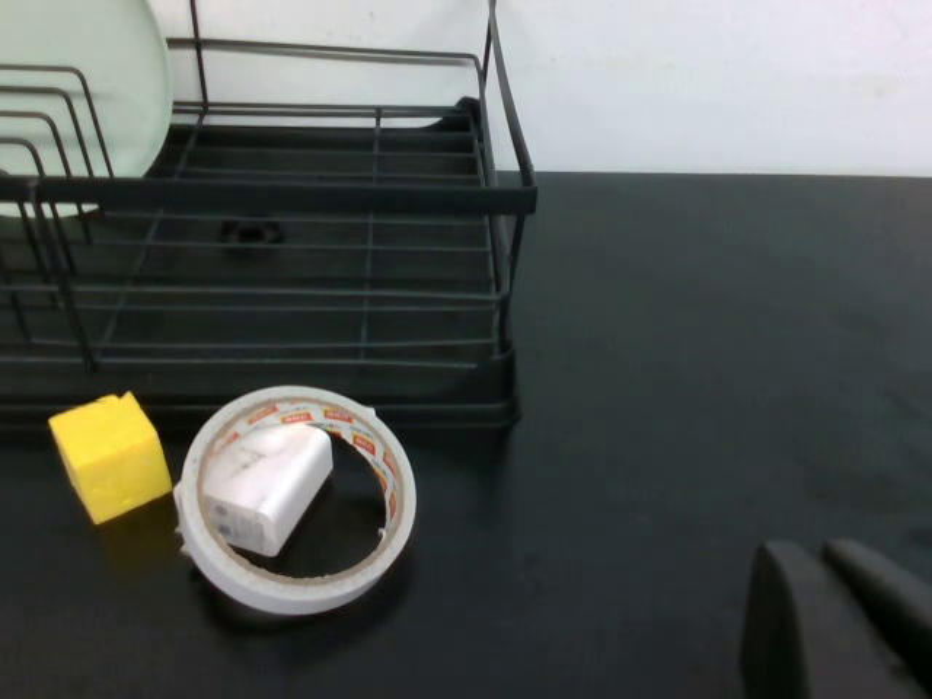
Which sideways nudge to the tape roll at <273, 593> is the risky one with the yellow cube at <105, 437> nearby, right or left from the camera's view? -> left
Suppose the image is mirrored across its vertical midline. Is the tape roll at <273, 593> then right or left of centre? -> right
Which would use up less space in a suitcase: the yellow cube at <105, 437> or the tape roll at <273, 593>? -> the yellow cube
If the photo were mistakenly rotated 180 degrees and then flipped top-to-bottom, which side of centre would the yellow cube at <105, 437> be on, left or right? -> right
